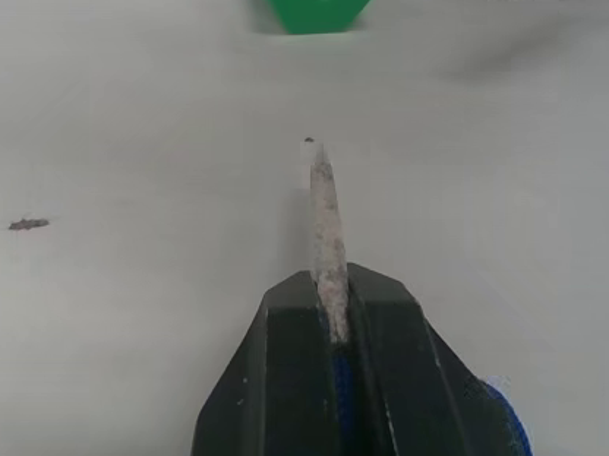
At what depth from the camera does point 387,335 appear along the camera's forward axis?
70 mm

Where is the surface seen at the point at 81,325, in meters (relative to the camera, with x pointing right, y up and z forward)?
(-0.044, -0.019, 0.111)

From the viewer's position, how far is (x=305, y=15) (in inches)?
6.52

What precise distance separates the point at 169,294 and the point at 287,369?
0.190ft

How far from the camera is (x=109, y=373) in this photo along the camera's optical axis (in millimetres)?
106

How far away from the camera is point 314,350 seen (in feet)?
0.22

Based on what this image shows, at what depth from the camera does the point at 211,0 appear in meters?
0.17

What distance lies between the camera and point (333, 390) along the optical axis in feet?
0.20

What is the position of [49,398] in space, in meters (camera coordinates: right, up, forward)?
(-0.047, -0.031, 0.102)

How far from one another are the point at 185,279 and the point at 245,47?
0.08 meters

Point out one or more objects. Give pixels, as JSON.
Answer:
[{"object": "lace", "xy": [325, 227]}]

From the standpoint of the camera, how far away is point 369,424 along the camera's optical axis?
6.2cm

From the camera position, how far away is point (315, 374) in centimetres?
6.4
